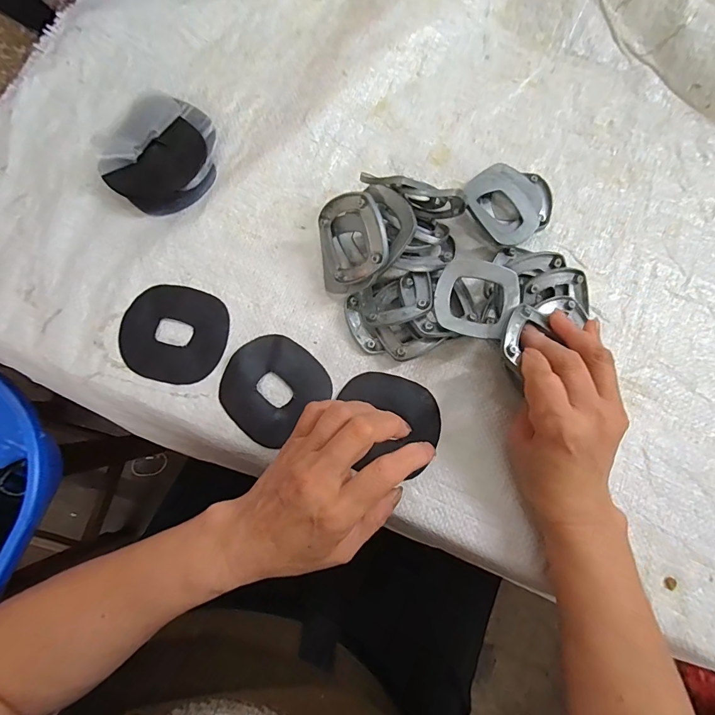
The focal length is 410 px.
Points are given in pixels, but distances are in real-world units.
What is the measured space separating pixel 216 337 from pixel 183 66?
0.867 ft

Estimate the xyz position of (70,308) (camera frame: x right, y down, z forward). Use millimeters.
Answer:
(-228, -39, 326)

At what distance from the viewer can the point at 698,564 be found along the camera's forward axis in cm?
29.9

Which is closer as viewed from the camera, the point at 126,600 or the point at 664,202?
the point at 126,600

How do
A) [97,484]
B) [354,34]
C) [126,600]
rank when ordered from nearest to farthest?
[126,600] → [354,34] → [97,484]

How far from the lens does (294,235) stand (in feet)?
1.145

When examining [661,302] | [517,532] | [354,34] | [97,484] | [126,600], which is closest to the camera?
[126,600]

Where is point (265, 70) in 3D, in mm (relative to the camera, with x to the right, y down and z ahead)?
(-86, -267, 382)

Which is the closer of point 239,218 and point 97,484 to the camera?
point 239,218

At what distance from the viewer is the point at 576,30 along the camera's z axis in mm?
385

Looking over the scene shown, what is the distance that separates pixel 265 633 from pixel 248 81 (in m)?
0.491

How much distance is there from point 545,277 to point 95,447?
2.552 ft

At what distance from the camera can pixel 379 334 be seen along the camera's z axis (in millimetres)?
321

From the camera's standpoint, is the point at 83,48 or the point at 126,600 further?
the point at 83,48

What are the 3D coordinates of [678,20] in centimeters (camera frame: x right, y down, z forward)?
(28.1, -29.6, 36.0)

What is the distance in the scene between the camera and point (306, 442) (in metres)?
0.256

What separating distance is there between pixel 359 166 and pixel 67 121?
0.867ft

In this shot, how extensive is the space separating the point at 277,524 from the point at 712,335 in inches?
14.61

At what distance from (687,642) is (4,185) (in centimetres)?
63.8

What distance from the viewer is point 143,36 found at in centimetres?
37.8

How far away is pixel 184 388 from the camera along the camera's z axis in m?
0.316

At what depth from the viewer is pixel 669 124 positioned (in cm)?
37.5

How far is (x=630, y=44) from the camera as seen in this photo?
0.380 m
